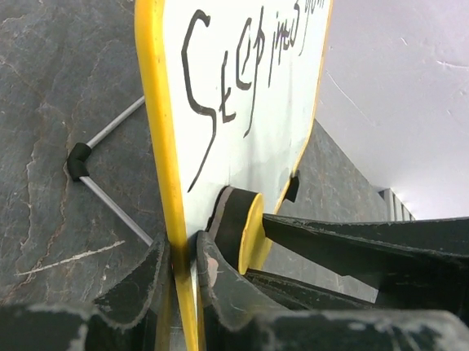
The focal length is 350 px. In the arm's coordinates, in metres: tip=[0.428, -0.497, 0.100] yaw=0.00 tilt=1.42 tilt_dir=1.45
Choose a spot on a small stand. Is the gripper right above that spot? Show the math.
Small stand: pixel (80, 152)
Where the gripper would land: (183, 240)
Error right in the image ≈ -0.025 m
Error up in the image ≈ 0.081 m
Image right, in the arm's axes = (cos(yaw), sin(yaw)) = (cos(0.00), sin(0.00)) = (1.000, 0.000)
Image up, in the arm's axes = (-sin(yaw), cos(yaw)) = (0.000, 1.000)
Move = error right · image right + error up · image up = -0.025 · (1.000, 0.000) + 0.081 · (0.000, 1.000) = (-0.025, 0.081) m
Goal = tip + move = (0.428, -0.497) + (-0.025, 0.081) = (0.403, -0.416) m
Length of the move = √((-0.025)² + 0.081²) = 0.085 m
Lined up (within 0.02 m)? 0.085 ≥ 0.02, so no
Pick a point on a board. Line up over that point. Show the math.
Board: pixel (232, 52)
Where the gripper would land: (183, 240)
Error right in the image ≈ -0.015 m (as if seen from straight overhead; perspective puts the point's pixel right of the landing spot)
Error up in the image ≈ 0.055 m
Image right, in the arm's axes = (cos(yaw), sin(yaw)) = (cos(0.00), sin(0.00)) = (1.000, 0.000)
Image up, in the arm's axes = (-sin(yaw), cos(yaw)) = (0.000, 1.000)
Move = error right · image right + error up · image up = -0.015 · (1.000, 0.000) + 0.055 · (0.000, 1.000) = (-0.015, 0.055) m
Goal = tip + move = (0.428, -0.497) + (-0.015, 0.055) = (0.413, -0.442) m
Length of the move = √((-0.015)² + 0.055²) = 0.057 m
Lined up before moving (within 0.02 m)? 0.057 ≥ 0.02, so no
